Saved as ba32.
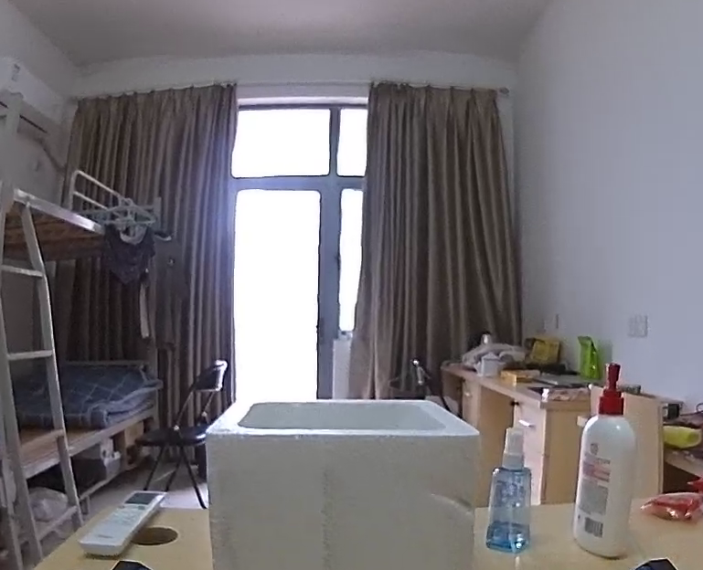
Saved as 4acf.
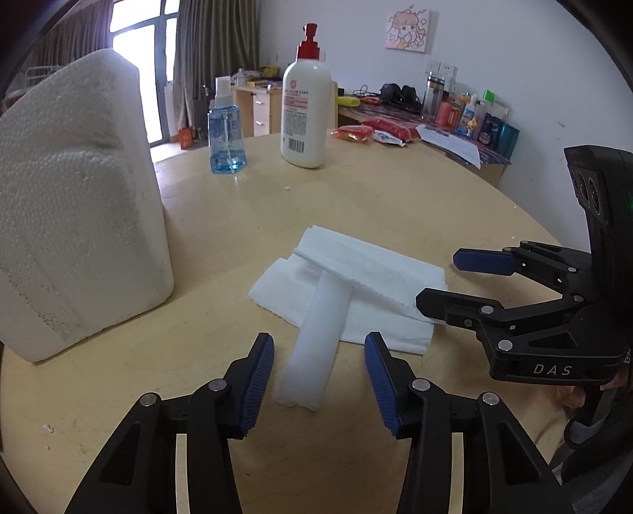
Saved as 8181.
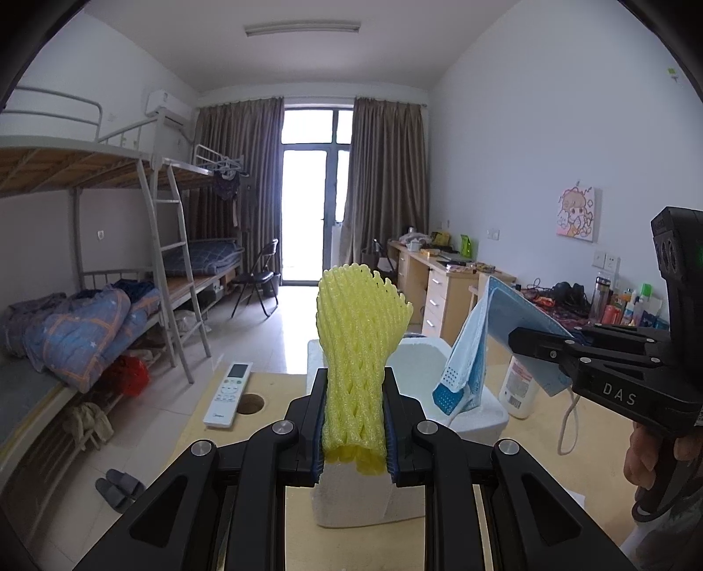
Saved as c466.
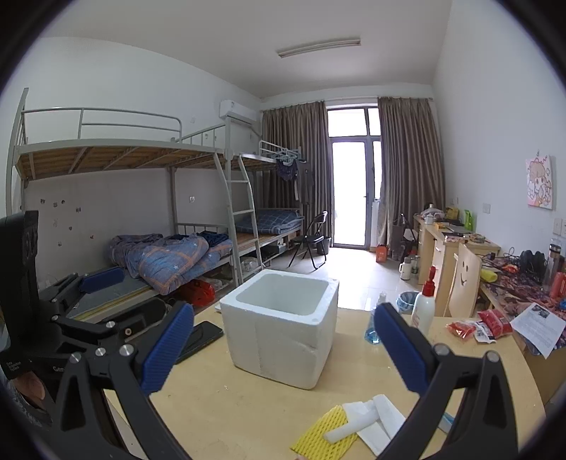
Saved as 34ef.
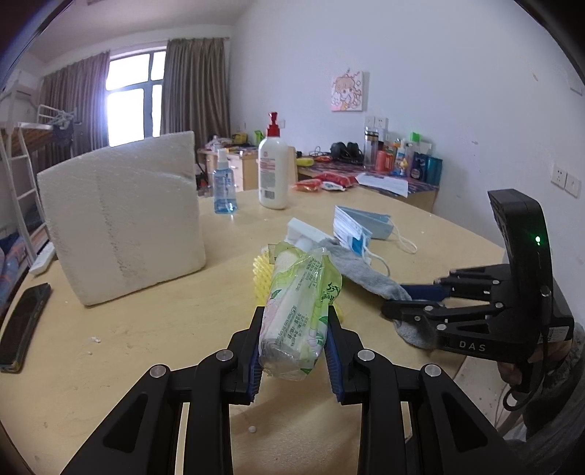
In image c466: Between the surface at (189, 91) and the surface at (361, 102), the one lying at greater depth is the surface at (361, 102).
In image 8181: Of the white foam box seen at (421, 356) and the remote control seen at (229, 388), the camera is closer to the white foam box.
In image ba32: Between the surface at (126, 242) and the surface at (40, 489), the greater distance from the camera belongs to the surface at (126, 242).
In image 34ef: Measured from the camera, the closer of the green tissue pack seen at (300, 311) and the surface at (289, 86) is the green tissue pack seen at (300, 311).
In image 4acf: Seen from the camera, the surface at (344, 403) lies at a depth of 0.1m.
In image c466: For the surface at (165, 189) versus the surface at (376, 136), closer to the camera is the surface at (165, 189).
